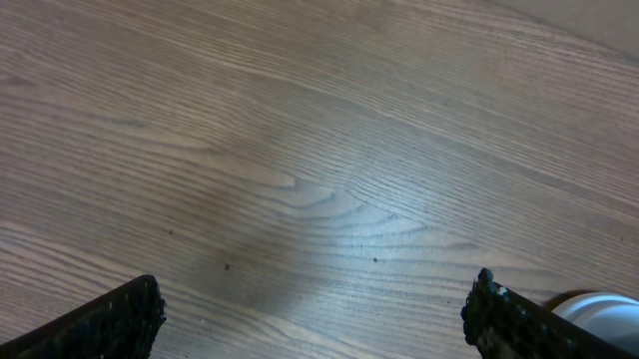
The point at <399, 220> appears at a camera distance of 30.9 centimeters.
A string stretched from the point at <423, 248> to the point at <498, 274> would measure 7.9 centimeters.
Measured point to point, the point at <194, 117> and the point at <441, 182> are 24.7 centimeters apart.
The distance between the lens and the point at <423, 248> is 30.8 centimeters.
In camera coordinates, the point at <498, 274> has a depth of 31.2 centimeters.
